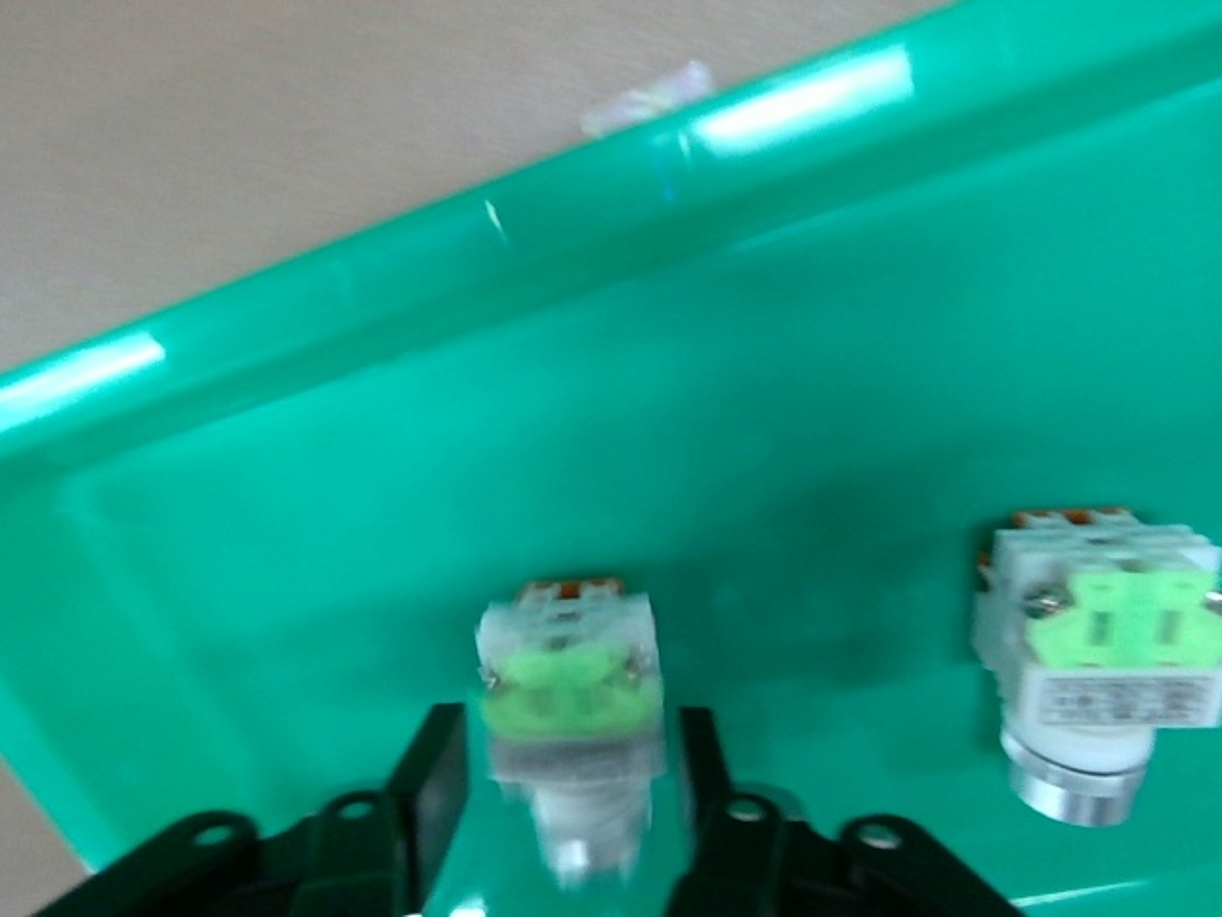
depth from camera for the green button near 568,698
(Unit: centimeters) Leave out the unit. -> 15.0
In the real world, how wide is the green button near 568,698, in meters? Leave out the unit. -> 0.037
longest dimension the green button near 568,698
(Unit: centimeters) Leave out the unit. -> 6.7
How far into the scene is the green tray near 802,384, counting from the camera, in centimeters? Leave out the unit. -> 16.0
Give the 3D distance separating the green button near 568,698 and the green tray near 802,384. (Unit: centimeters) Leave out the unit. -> 8.2
